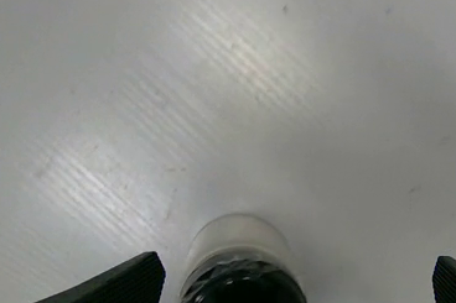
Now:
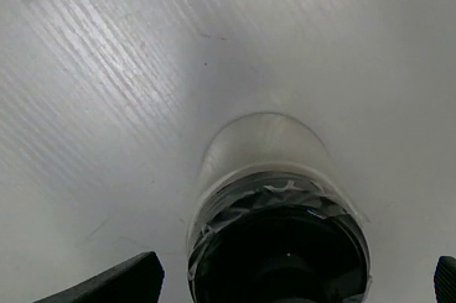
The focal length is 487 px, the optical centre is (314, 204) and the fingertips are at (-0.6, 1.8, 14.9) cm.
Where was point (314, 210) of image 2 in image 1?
[254, 271]
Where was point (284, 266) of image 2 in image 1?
out of view
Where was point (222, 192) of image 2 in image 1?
[193, 274]
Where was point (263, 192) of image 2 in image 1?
[216, 266]
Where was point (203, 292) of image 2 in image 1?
out of view
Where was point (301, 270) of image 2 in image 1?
out of view
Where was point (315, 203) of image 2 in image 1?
[254, 266]
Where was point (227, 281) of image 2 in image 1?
out of view
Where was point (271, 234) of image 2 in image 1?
[227, 293]
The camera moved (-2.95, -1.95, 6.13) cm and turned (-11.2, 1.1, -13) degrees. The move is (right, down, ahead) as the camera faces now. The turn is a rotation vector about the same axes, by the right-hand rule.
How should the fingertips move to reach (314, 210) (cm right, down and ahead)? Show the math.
Match in image 1: (254, 271)
Lens distortion: small
With the camera's turn undone = (254, 271) rotated by (11.2, -1.1, 13) degrees = (242, 160)
Disparity in x = 242 - 314 = -72 px
Pixels from centre = 242 - 314 = -72 px
Depth = (focal length * move right - pixels from centre * move ahead) / disparity = (487 * (-2.95) - (-72) * 6.13) / (-72) = (-1436.65 - (-441.36)) / (-72) = -995.29 / (-72) = 13.8 cm
Right of the camera = (x - centre x) * depth / focal length = (314 - 314) * 13.8 / 487 = 0.0 cm
Down from the camera = (y - centre y) * depth / focal length = (210 - 204) * 13.8 / 487 = 0.2 cm
Offset = (right, down, depth) - fingertips = (0.0, 0.2, 13.8) - (-0.6, 1.8, 14.9) = (0.6, -1.6, -1.1) cm
Between the fingers? no
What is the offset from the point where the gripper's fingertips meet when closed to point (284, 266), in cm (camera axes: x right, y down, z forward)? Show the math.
Match in image 1: out of view, so can't triangulate
Depth ≈ 13.3 cm
Right of the camera = (x - centre x) * depth / focal length = (284 - 314) * 13.3 / 487 = -0.8 cm
Down from the camera = (y - centre y) * depth / focal length = (266 - 204) * 13.3 / 487 = 1.7 cm
Offset = (right, down, depth) - fingertips = (-0.8, 1.7, 13.3) - (-0.6, 1.8, 14.9) = (-0.2, -0.1, -1.6) cm
Between the fingers? maybe
